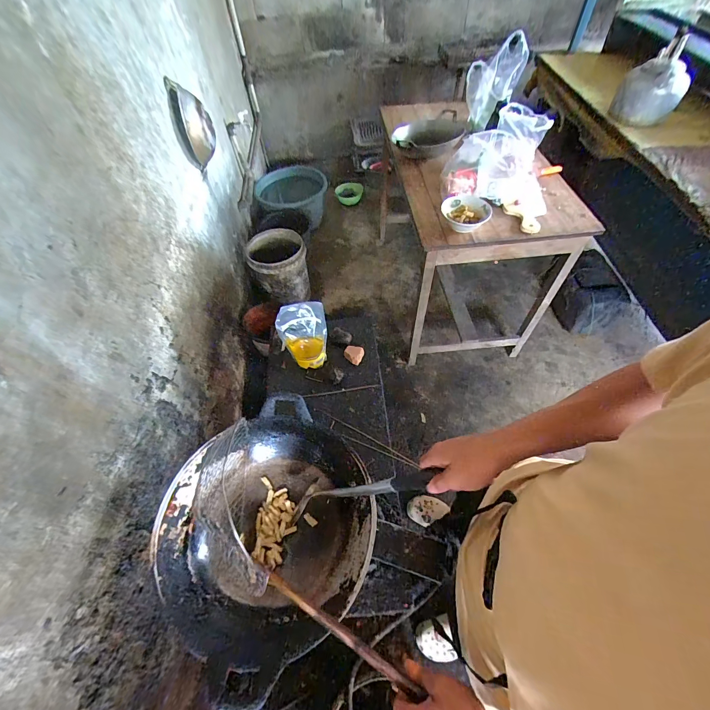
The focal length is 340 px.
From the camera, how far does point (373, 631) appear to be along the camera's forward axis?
985mm

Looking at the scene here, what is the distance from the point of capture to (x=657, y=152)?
1.381 meters

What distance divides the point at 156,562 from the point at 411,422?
3.761 ft

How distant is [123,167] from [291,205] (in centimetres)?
169.7

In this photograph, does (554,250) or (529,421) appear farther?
(554,250)

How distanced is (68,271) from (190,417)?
22.84 inches

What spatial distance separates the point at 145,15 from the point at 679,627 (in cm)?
186.3

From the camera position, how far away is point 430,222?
3.876ft

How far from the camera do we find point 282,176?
7.928ft

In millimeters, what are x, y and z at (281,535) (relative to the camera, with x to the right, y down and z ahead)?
(-165, 408, 761)

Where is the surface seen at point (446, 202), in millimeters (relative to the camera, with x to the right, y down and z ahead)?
(306, -511, 1128)

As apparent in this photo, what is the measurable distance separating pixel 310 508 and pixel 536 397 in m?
1.373

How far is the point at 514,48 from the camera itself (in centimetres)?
139.6

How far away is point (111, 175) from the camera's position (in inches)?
34.38

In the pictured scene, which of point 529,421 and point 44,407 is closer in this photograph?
point 529,421

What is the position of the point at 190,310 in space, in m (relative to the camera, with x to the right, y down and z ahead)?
(-0.603, -0.163, 1.237)

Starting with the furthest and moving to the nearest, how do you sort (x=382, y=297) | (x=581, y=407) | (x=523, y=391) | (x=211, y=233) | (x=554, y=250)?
(x=382, y=297)
(x=523, y=391)
(x=211, y=233)
(x=554, y=250)
(x=581, y=407)

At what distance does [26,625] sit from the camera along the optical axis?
20.95 inches

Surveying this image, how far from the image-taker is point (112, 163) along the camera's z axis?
2.878 feet

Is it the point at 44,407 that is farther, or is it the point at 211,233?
the point at 211,233

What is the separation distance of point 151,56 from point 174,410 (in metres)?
1.221

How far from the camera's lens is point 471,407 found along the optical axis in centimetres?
166.1

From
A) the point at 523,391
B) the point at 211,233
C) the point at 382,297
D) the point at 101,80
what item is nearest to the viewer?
the point at 101,80
